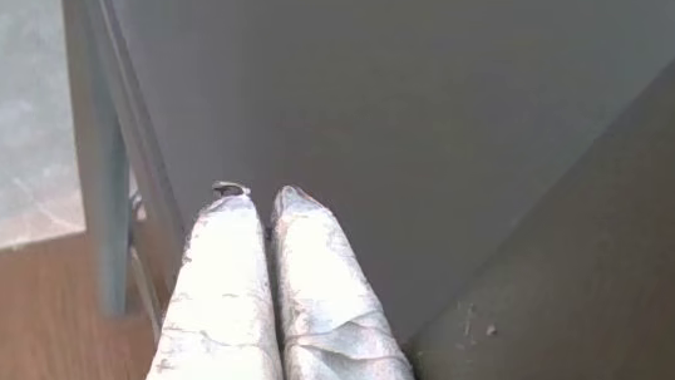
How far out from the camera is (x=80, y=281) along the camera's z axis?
33.05 inches

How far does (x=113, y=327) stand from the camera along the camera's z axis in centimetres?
81.9

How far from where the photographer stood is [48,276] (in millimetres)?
833

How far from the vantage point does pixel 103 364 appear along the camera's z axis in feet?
2.60

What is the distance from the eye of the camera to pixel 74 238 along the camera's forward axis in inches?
34.12
